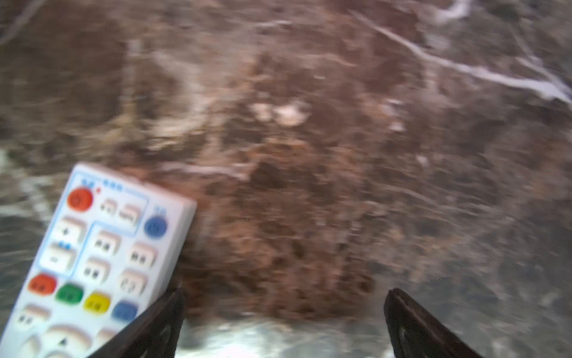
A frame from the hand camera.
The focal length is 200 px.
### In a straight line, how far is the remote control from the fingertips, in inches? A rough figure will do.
3 inches

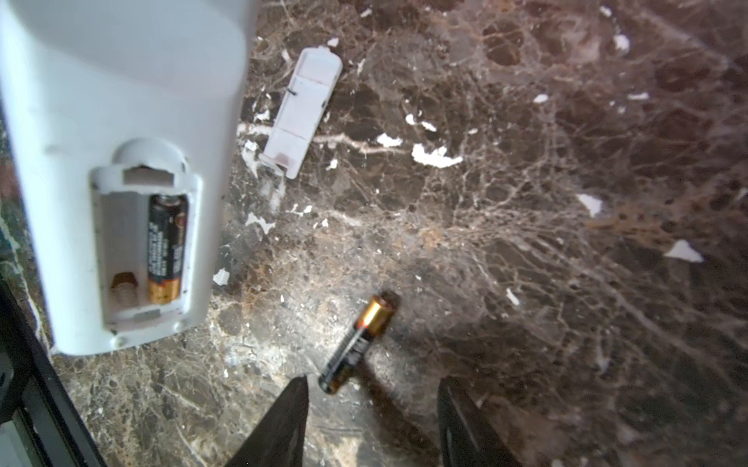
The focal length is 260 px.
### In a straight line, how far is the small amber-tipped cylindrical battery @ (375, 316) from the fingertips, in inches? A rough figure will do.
1 inch

